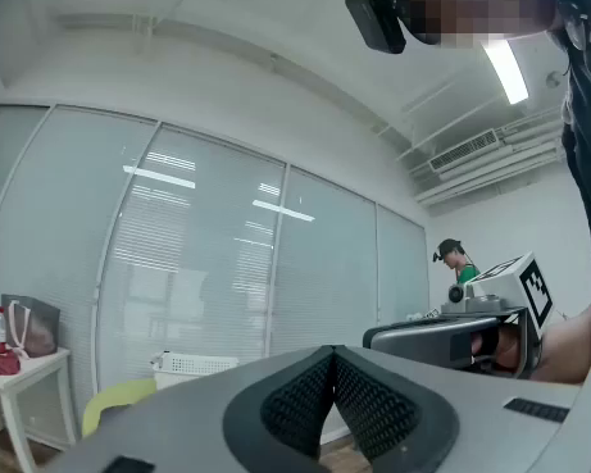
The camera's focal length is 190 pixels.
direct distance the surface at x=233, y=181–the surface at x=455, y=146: 8.3 feet
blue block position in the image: not in frame
